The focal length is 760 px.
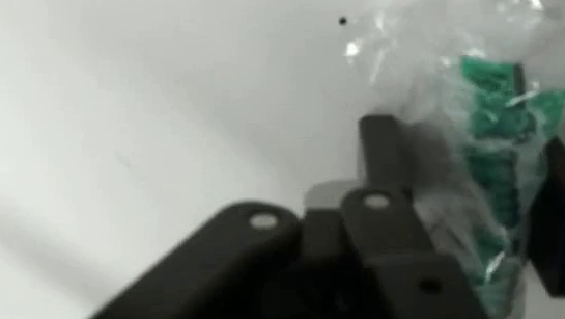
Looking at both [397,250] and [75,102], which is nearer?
[397,250]

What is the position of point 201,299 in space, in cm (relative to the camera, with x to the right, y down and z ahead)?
(-1.1, 1.8, 10.1)

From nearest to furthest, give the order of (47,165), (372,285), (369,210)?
(372,285), (369,210), (47,165)

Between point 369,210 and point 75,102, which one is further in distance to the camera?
point 75,102

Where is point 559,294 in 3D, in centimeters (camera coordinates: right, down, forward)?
(5.1, 2.5, 14.0)

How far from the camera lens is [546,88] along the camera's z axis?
0.478 ft

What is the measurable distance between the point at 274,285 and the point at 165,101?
6.0cm

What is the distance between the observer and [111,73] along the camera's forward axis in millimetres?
158

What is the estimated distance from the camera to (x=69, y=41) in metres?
0.15

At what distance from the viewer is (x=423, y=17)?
147mm

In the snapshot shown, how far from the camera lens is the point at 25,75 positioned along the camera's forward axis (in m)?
0.16

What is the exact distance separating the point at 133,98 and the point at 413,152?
60 millimetres

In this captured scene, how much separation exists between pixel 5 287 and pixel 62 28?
0.225 ft

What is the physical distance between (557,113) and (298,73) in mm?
52

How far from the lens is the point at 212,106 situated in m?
0.16

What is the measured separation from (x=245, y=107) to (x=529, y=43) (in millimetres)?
59

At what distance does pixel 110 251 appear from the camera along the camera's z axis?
0.18 m

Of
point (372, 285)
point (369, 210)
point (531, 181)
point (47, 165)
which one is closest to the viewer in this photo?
point (372, 285)

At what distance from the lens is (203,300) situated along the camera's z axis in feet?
0.33

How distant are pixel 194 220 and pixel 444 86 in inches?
2.55

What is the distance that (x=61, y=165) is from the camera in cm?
16.9

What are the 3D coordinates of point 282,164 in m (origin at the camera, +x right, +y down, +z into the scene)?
(0.000, 0.001, 0.167)
